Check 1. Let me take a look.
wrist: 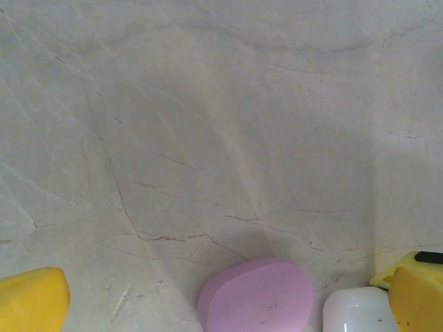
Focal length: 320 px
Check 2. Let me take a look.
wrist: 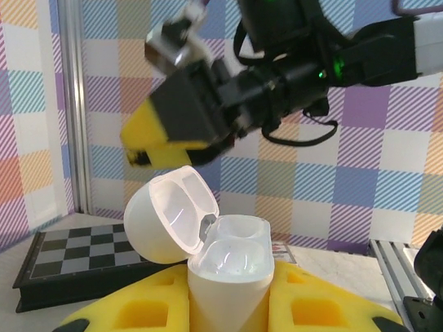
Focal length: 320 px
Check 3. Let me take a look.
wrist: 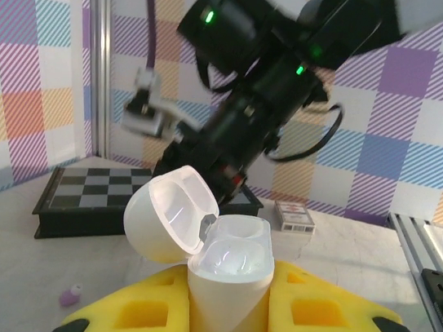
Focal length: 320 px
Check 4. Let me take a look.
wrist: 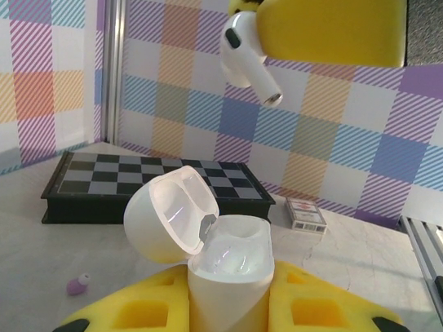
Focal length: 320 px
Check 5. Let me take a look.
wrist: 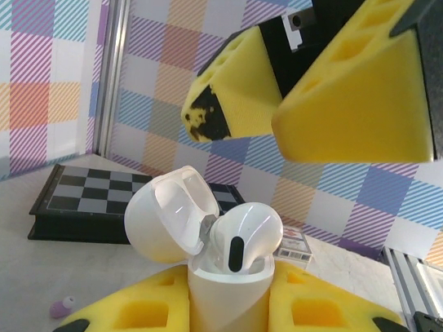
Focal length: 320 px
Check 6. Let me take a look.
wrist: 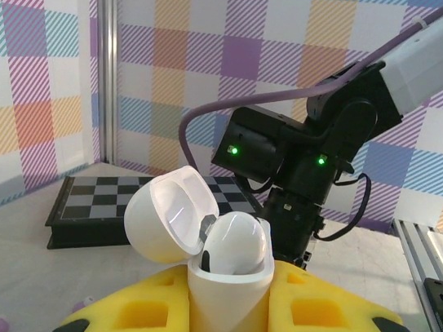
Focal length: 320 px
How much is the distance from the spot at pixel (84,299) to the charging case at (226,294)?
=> In the real scene, the spot at pixel (84,299) and the charging case at (226,294) are separated by 39.7 centimetres, point to point.
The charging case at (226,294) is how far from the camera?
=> The photo places the charging case at (226,294) at a depth of 6.8 centimetres.
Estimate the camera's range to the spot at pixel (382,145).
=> The spot at pixel (382,145) sits 66.8 centimetres from the camera.
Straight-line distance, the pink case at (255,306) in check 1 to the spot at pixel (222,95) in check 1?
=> Going straight from the pink case at (255,306) in check 1 to the spot at pixel (222,95) in check 1 covers 11.4 centimetres.
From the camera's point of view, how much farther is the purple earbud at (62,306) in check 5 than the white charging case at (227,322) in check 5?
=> Taking the white charging case at (227,322) in check 5 as the reference, the purple earbud at (62,306) in check 5 is farther away by 27.2 centimetres.
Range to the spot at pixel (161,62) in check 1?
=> Relative to the camera, the spot at pixel (161,62) in check 1 sits at a depth of 17.4 centimetres.
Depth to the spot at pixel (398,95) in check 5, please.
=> By my estimate, the spot at pixel (398,95) in check 5 is 7.3 centimetres from the camera.
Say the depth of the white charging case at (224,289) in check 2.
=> By my estimate, the white charging case at (224,289) in check 2 is 6.7 centimetres from the camera.
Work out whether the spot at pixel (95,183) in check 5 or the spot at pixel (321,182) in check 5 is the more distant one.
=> From the camera's viewpoint, the farther of the spot at pixel (95,183) in check 5 and the spot at pixel (321,182) in check 5 is the spot at pixel (321,182) in check 5.
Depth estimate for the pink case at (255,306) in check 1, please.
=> The distance between the camera and the pink case at (255,306) in check 1 comes out to 15.3 centimetres.
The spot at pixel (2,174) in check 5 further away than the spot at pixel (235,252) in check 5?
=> Yes
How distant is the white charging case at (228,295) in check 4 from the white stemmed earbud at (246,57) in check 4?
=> The segment joining the white stemmed earbud at (246,57) in check 4 and the white charging case at (228,295) in check 4 has a length of 5.9 centimetres.
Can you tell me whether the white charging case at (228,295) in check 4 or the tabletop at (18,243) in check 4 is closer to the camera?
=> Of the two, the white charging case at (228,295) in check 4 and the tabletop at (18,243) in check 4, the one nearest the camera is the white charging case.
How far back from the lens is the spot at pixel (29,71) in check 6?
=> From the lens, the spot at pixel (29,71) in check 6 is about 62.1 centimetres away.
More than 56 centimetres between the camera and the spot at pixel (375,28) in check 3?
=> No
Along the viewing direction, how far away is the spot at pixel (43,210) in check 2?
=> The spot at pixel (43,210) in check 2 has a depth from the camera of 76.4 centimetres.
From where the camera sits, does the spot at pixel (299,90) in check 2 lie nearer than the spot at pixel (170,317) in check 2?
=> No
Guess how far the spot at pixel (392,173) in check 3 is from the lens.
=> Looking through the camera, the spot at pixel (392,173) in check 3 is about 67.4 centimetres away.
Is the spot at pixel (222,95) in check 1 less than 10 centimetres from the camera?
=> No
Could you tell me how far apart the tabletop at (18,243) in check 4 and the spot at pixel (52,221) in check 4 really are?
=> Taking depth into account, the tabletop at (18,243) in check 4 and the spot at pixel (52,221) in check 4 are 5.8 centimetres apart.
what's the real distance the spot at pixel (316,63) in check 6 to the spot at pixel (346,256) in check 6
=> The straight-line distance between the spot at pixel (316,63) in check 6 and the spot at pixel (346,256) in check 6 is 39.1 centimetres.
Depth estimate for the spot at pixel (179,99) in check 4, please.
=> From the lens, the spot at pixel (179,99) in check 4 is about 77.9 centimetres away.
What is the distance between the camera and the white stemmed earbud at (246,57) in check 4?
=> In camera coordinates, the white stemmed earbud at (246,57) in check 4 has a depth of 8.4 centimetres.
